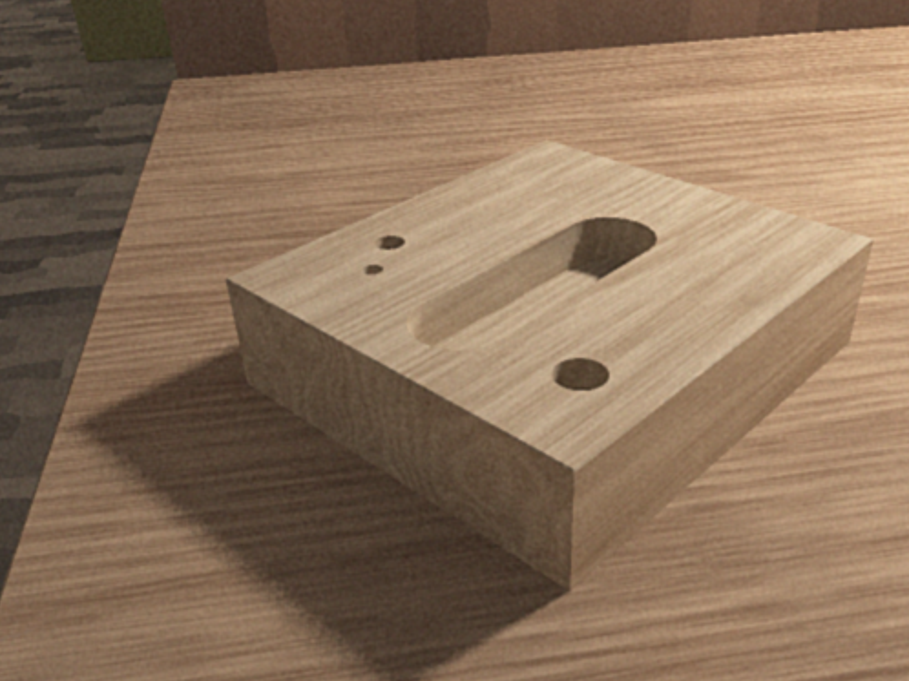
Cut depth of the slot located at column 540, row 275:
1.9 cm
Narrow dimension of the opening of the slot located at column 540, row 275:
3.5 cm
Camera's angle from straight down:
58 degrees
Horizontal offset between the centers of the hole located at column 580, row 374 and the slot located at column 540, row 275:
6.2 cm
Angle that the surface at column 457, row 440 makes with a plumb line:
0 degrees
